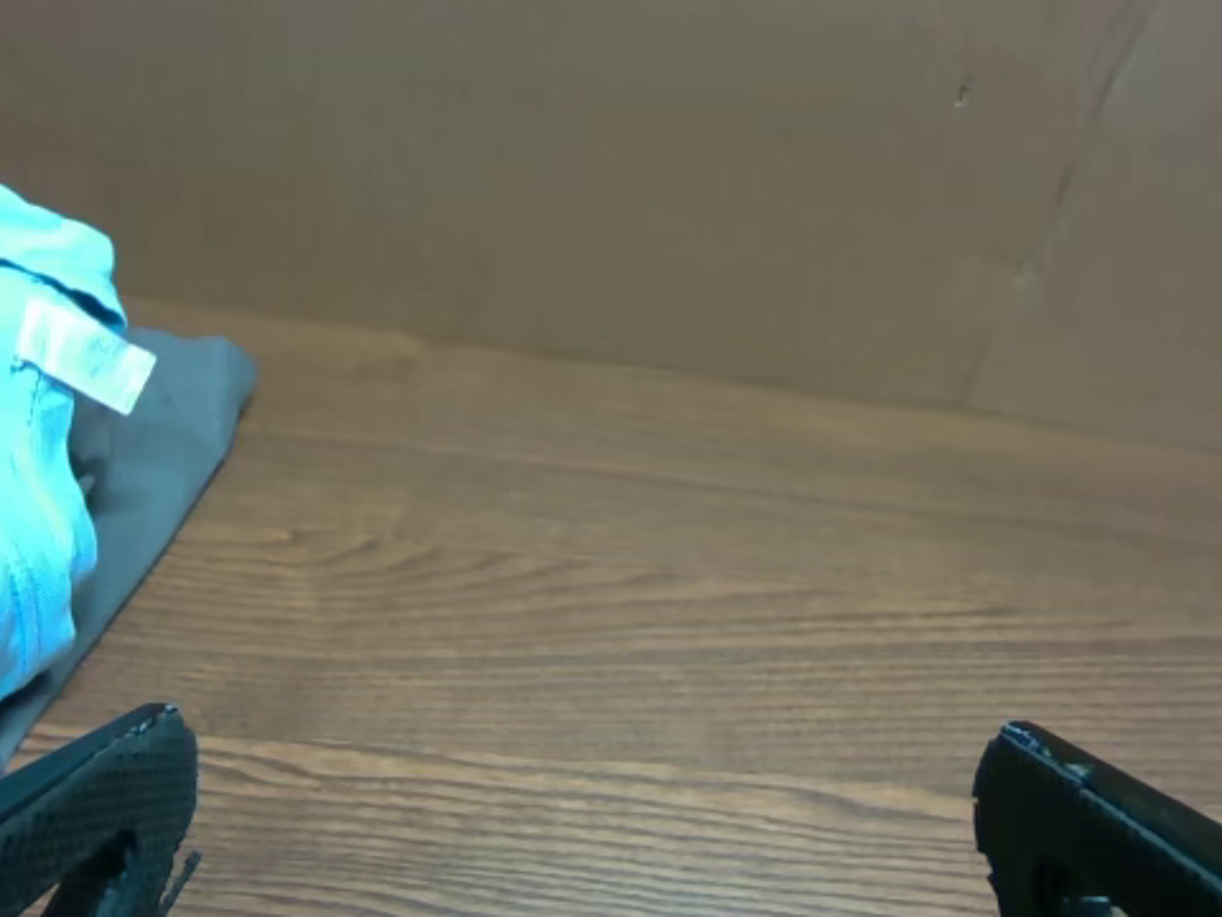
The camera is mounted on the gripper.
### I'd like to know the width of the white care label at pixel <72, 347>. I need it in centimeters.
That'd be about 2.7 cm.

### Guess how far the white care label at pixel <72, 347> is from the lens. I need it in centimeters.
Somewhere near 30.4 cm.

